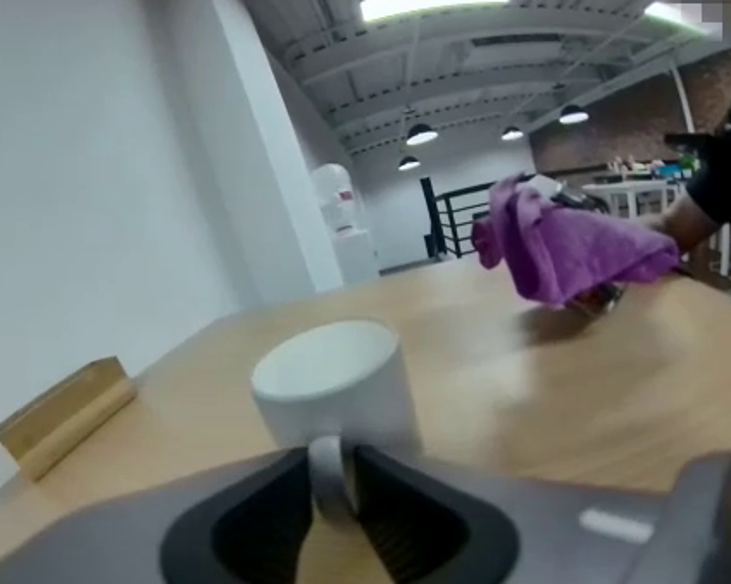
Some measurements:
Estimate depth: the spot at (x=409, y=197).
The spot at (x=409, y=197) sits about 527.4 cm away.
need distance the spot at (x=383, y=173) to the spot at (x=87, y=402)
568.0 cm
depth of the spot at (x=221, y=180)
The spot at (x=221, y=180) sits about 91.6 cm away.
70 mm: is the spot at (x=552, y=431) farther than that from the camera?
Yes.
